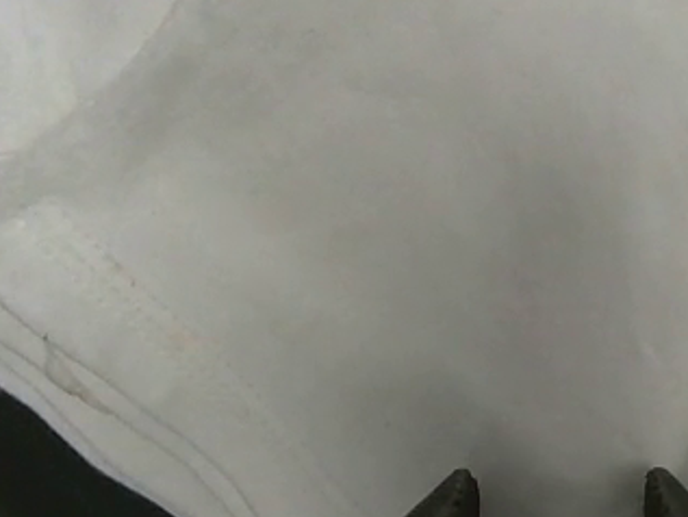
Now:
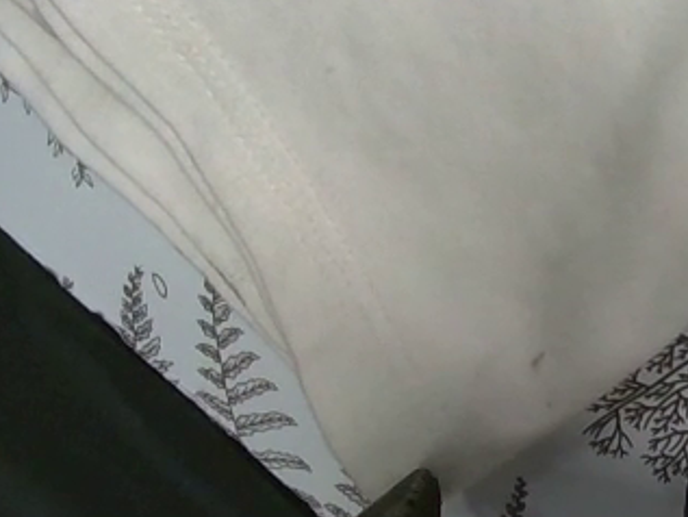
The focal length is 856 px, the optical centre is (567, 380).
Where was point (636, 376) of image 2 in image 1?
moved
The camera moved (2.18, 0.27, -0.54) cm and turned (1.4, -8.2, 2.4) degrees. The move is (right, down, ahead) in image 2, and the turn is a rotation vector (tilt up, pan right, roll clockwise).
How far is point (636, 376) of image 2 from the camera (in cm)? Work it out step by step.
Match in image 1: it moved, so can't triangulate
Estimated depth: about 15.0 cm
